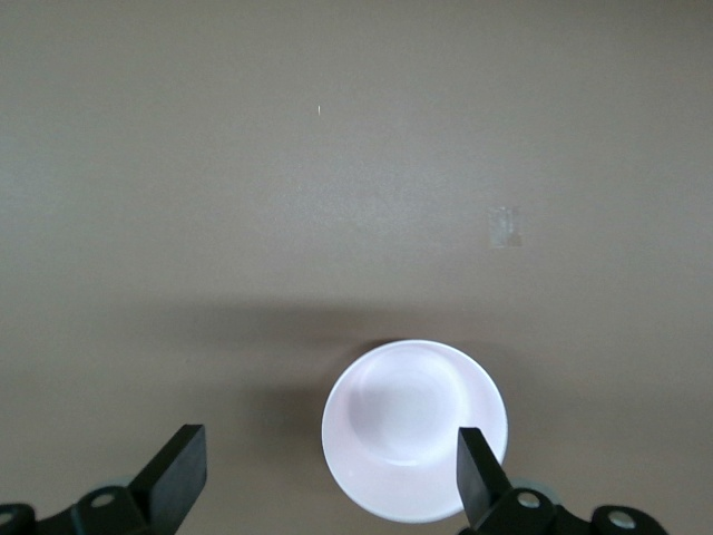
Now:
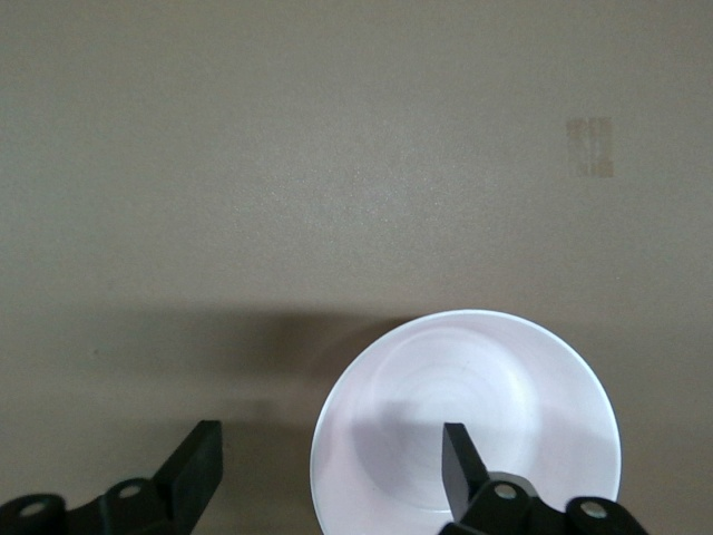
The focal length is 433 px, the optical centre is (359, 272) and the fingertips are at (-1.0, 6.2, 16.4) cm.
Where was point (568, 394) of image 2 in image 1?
[484, 394]
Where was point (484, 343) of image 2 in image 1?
[434, 356]
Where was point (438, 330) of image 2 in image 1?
[405, 347]
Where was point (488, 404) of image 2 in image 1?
[436, 394]
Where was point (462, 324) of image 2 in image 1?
[421, 346]
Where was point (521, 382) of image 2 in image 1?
[459, 383]
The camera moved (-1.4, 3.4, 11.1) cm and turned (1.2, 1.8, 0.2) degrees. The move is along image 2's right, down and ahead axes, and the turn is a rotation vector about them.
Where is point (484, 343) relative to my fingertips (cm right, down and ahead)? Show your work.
Match in image 1: (434, 356)
Lens distortion: small
With the camera's turn undone = (434, 356) rotated by (-1.2, -1.8, -0.2) degrees = (421, 365)
Parallax in x = 421 - 484 = -63 px
Pixels from centre = 421 - 359 = 62 px
Depth = (focal length * move right - pixels from centre * move ahead) / parallax = (433 * (-1.4) - 62 * 11.1) / (-63) = (-606.2 - 688.2) / (-63) = -1294.4 / (-63) = 20.5 cm
Right of the camera = (x - centre x) * depth / focal length = (484 - 359) * 20.5 / 433 = 5.9 cm
Down from the camera = (y - centre y) * depth / focal length = (343 - 272) * 20.5 / 433 = 3.4 cm
Offset = (right, down, depth) - fingertips = (5.9, 3.4, 20.5) - (-1.0, 6.2, 16.4) = (6.9, -2.8, 4.1) cm
Would closing now pinch that exact spot? no
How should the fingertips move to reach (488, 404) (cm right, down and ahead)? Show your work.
Match in image 1: (436, 394)
Lens distortion: small
With the camera's turn undone = (436, 394) rotated by (-1.2, -1.8, -0.2) degrees = (423, 403)
Parallax in x = 423 - 488 = -65 px
Pixels from centre = 423 - 359 = 64 px
Depth = (focal length * move right - pixels from centre * move ahead) / parallax = (433 * (-1.4) - 64 * 11.1) / (-65) = (-606.2 - 710.4) / (-65) = -1316.6 / (-65) = 20.3 cm
Right of the camera = (x - centre x) * depth / focal length = (488 - 359) * 20.3 / 433 = 6.0 cm
Down from the camera = (y - centre y) * depth / focal length = (404 - 272) * 20.3 / 433 = 6.2 cm
Offset = (right, down, depth) - fingertips = (6.0, 6.2, 20.3) - (-1.0, 6.2, 16.4) = (7.0, 0.0, 3.9) cm
Would closing now pinch that exact spot? no
